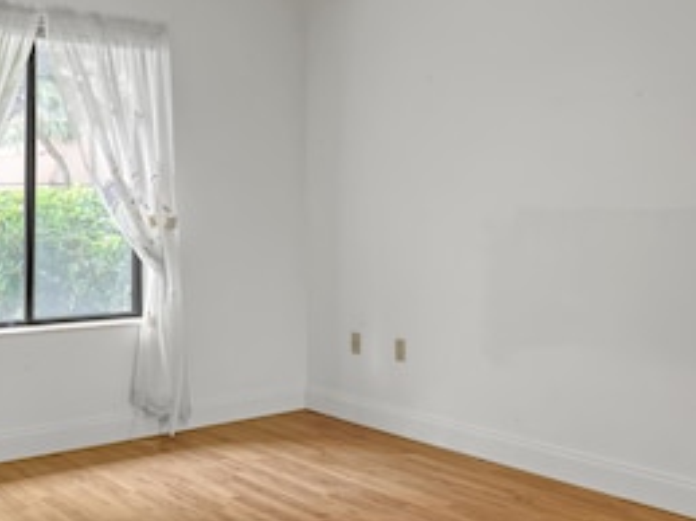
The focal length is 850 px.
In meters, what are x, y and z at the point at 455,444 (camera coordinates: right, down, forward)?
(0.56, 0.94, 4.44)

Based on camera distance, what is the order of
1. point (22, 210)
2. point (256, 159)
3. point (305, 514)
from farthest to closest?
point (256, 159), point (22, 210), point (305, 514)

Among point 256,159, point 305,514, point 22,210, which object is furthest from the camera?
point 256,159

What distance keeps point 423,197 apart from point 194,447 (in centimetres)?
180

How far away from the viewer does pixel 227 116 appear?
4.99 metres

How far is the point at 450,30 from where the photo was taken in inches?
174

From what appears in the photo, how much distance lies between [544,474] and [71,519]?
2.08m

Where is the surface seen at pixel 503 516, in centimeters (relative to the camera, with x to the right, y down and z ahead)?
(63, 103, 346)

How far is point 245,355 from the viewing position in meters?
5.13

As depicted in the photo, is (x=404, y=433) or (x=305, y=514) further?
(x=404, y=433)

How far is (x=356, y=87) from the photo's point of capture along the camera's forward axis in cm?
499

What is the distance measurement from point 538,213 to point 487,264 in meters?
0.41

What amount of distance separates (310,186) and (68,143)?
4.97 feet

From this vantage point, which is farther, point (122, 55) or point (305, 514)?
point (122, 55)

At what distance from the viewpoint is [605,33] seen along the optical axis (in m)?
3.71

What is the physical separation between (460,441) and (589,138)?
1.68m

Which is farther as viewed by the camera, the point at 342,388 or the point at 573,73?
the point at 342,388

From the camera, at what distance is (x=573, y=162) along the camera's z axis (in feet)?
12.7

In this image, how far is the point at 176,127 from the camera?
15.7 feet

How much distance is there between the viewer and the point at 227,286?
5.03m

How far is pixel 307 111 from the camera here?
17.5ft

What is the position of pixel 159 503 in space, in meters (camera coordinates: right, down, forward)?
(-0.79, 1.02, 3.66)

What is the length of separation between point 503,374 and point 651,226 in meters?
1.08
